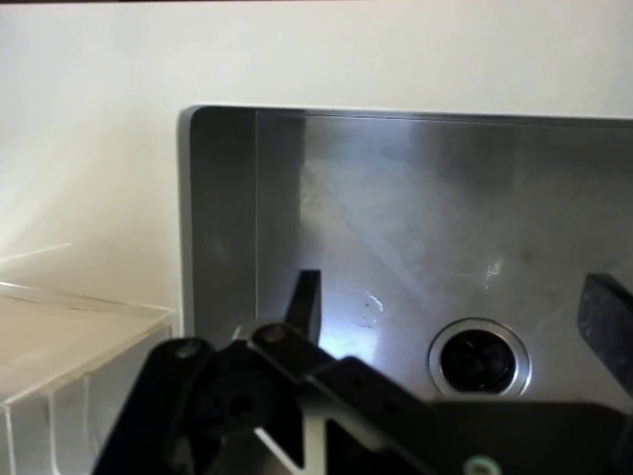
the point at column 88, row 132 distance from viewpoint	458 mm
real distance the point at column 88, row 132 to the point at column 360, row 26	263 mm
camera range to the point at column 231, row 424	118 mm
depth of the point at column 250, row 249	609 mm
